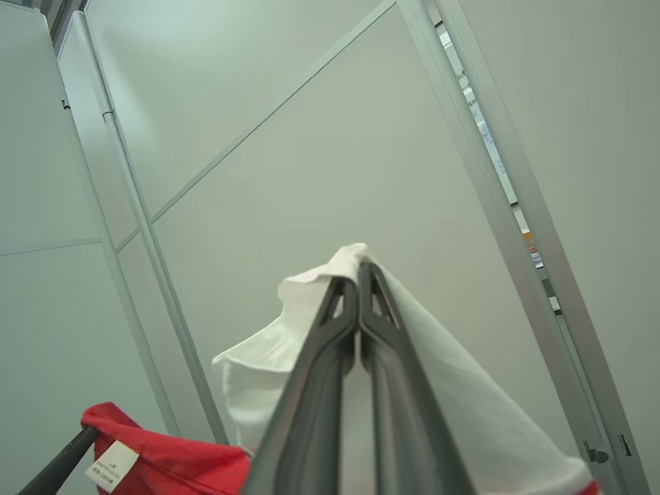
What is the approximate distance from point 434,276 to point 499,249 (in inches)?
4.09

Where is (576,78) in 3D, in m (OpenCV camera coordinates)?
(0.287, -0.198, 0.374)

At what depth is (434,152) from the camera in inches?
19.28

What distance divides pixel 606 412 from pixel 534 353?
0.374ft

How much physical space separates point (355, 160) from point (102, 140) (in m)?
0.809

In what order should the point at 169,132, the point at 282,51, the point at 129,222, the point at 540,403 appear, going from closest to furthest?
the point at 540,403
the point at 282,51
the point at 169,132
the point at 129,222

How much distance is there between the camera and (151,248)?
941 millimetres

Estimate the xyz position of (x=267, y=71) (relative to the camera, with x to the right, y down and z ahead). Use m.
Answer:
(-0.115, -0.326, 0.631)

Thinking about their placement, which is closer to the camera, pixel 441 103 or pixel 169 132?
pixel 441 103

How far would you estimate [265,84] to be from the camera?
2.101 ft

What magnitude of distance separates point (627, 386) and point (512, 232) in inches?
9.60

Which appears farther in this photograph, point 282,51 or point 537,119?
point 282,51

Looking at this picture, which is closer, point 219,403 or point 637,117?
point 637,117

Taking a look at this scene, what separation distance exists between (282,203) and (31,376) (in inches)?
26.93

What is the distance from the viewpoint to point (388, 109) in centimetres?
51.9

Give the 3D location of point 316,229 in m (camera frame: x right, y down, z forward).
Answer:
(-0.025, -0.032, 0.638)

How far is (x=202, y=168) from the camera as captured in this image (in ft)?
2.560

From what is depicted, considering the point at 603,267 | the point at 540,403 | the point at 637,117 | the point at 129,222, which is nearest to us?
the point at 637,117

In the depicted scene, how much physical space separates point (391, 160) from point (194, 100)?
0.492 metres

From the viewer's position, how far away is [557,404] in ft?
1.496

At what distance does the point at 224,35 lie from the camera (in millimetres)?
674

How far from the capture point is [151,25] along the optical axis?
79.1 centimetres

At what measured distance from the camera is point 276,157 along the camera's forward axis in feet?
2.178
